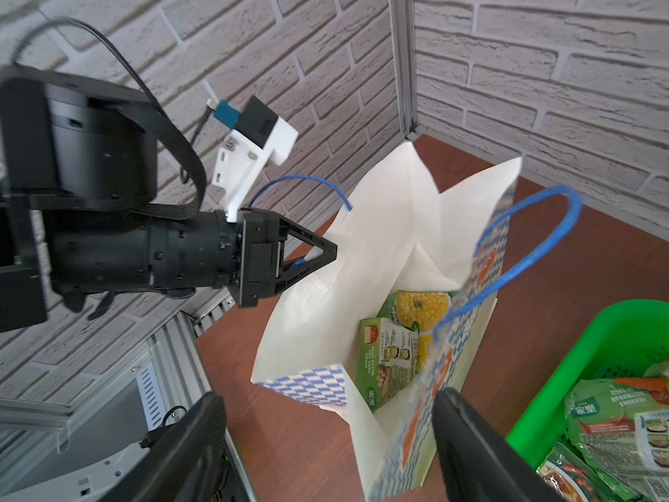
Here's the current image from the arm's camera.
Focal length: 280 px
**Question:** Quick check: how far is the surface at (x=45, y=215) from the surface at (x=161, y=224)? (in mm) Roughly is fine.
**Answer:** Around 62 mm, point to point.

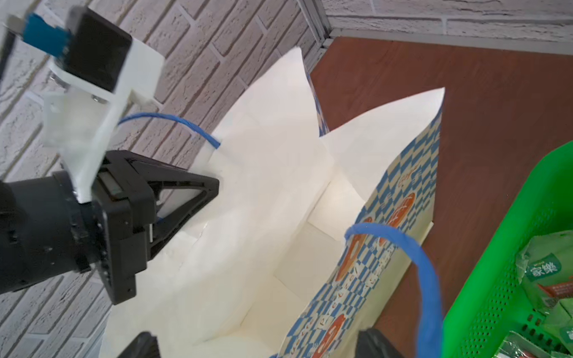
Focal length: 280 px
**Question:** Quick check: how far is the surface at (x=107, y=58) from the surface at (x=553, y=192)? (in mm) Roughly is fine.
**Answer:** Around 397 mm, point to point.

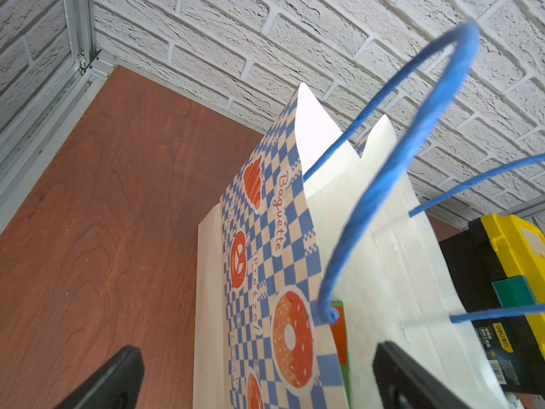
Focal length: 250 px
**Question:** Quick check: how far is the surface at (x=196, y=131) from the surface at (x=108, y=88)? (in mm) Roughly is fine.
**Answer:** Around 162 mm, point to point.

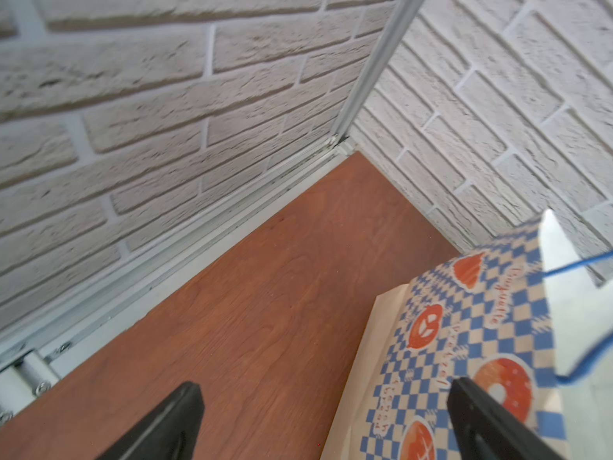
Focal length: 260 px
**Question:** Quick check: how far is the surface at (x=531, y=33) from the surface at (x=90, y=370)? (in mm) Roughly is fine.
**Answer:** Around 700 mm, point to point.

